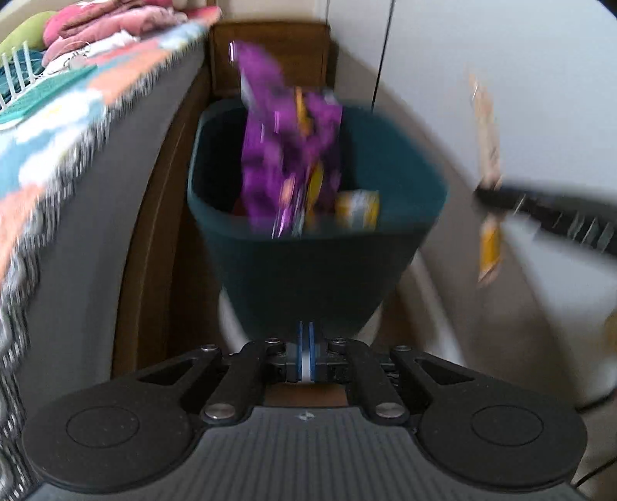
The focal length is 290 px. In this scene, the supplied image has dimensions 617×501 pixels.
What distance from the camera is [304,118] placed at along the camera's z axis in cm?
28.5

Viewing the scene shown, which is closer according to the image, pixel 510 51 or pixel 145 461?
pixel 145 461

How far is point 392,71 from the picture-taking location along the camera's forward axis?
23.66 inches

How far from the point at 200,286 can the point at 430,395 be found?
2.051 feet

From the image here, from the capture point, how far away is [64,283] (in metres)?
0.202

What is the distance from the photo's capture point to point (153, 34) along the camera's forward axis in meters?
0.585

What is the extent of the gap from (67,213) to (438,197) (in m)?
0.348

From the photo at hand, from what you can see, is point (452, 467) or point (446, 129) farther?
point (446, 129)

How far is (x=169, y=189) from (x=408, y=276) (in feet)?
1.801

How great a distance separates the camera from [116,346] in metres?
0.277

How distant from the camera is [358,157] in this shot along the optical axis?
0.342 meters

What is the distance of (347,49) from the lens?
90.7cm

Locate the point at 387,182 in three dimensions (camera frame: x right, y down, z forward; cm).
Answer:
(9.4, -8.4, 31.7)

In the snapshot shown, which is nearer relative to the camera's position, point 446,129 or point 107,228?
point 107,228

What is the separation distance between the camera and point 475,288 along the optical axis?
0.426m

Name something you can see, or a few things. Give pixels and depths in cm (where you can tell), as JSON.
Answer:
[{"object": "dark teal plastic waste bin", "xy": [320, 266]}, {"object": "crumpled purple snack bag", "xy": [289, 154]}, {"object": "sachet", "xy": [487, 170], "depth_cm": 13.4}]

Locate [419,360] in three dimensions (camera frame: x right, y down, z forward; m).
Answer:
(0.037, 0.034, 0.084)

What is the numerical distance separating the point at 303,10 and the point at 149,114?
1.197 metres
